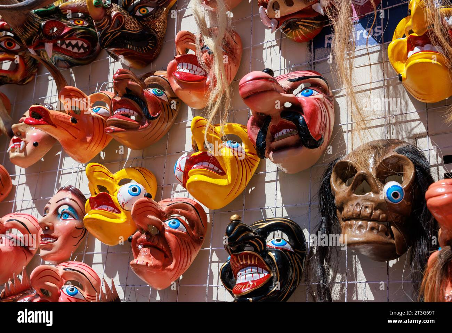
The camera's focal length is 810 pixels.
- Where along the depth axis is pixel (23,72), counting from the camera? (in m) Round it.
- 2.52 m.
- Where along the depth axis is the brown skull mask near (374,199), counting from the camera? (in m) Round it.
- 1.62 m.
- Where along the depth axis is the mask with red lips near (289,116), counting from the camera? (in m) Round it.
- 1.77 m.
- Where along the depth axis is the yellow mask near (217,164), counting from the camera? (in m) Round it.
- 1.91 m.
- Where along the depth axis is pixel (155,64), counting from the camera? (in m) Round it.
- 2.28 m.
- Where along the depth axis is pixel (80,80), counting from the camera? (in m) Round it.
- 2.46 m.
